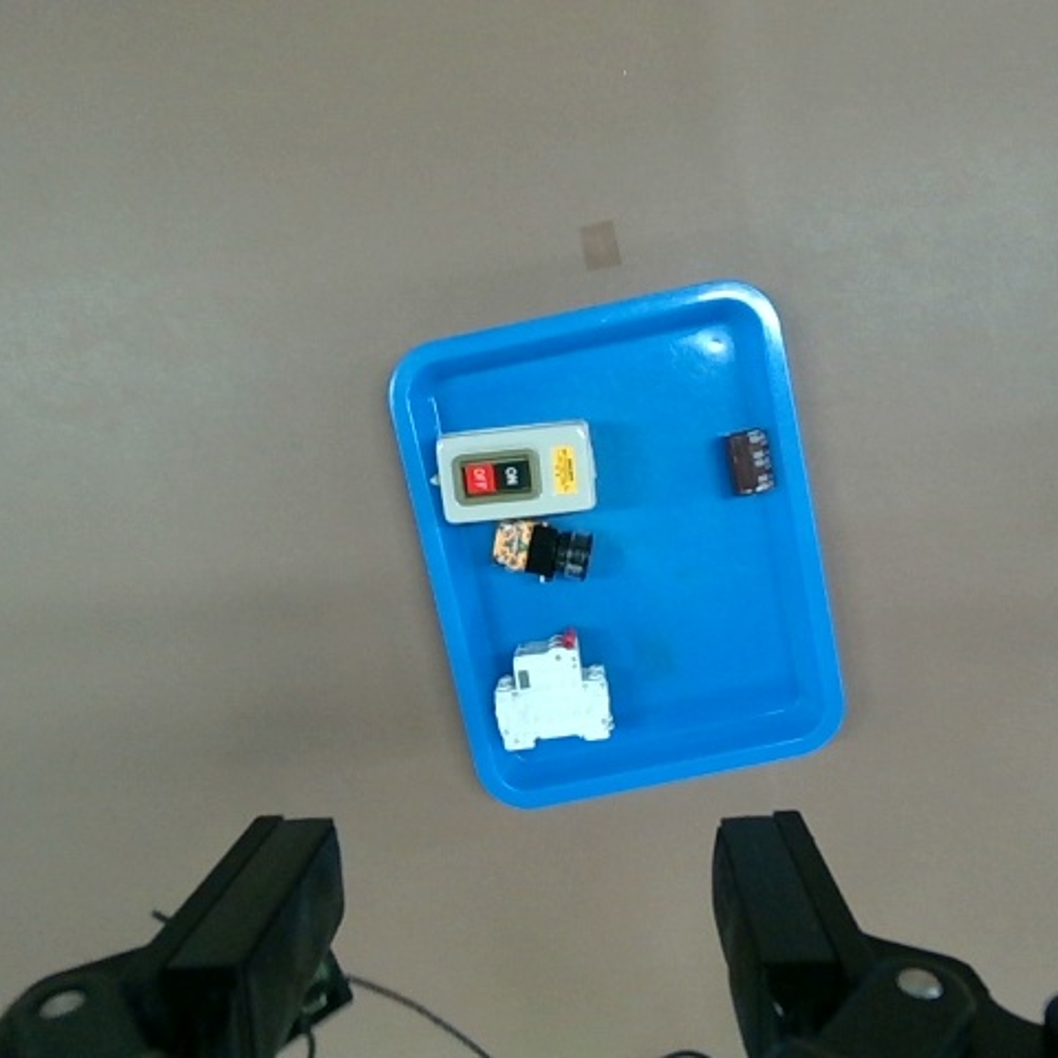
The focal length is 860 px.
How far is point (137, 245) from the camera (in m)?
0.58
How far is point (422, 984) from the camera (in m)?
0.66
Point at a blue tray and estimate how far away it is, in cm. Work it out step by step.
Position in the image: (699, 607)
Edges: (574, 310), (668, 780)
Size in the image = √((668 - 574)² + (780 - 310)²) = 479 px
Actual size ≈ 33.1 cm
Depth = focal length · actual size / size in the image = 860 · 33.1 / 479 = 59.4 cm
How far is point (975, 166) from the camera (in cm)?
57.2
